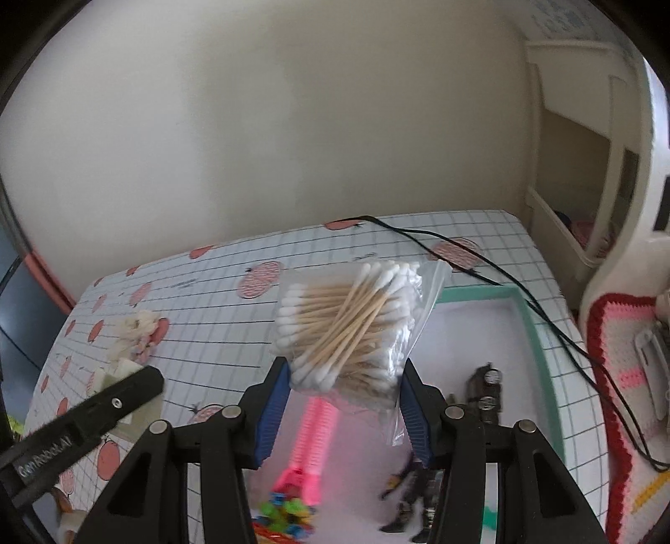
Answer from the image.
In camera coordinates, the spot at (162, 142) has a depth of 368mm.
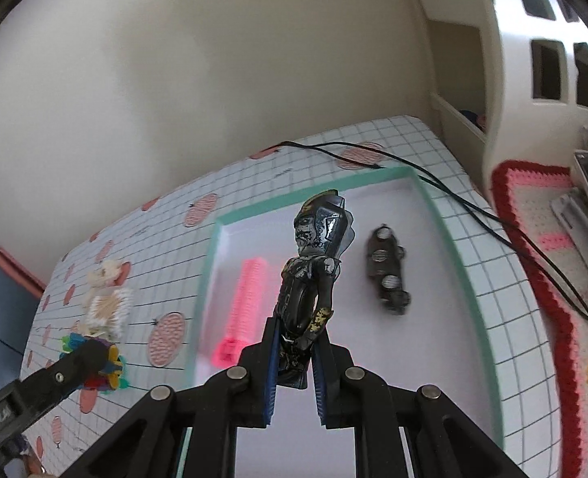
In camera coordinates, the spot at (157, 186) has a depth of 579mm.
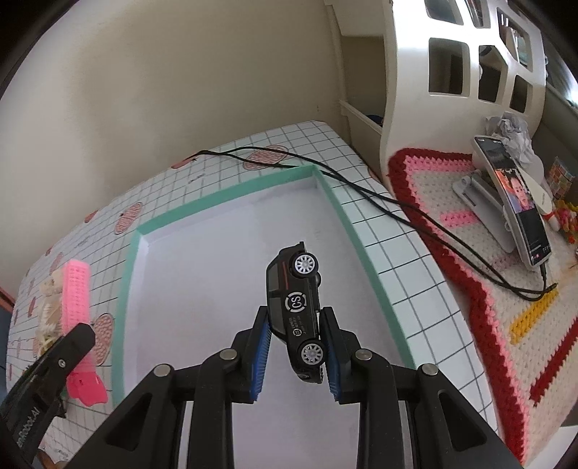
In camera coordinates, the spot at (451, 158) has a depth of 219mm.
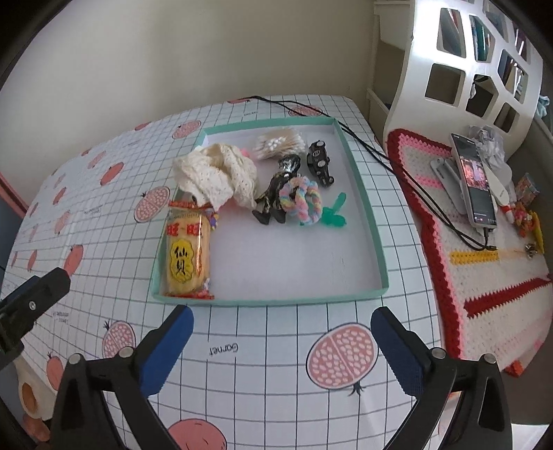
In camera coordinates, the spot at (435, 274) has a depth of 197mm.
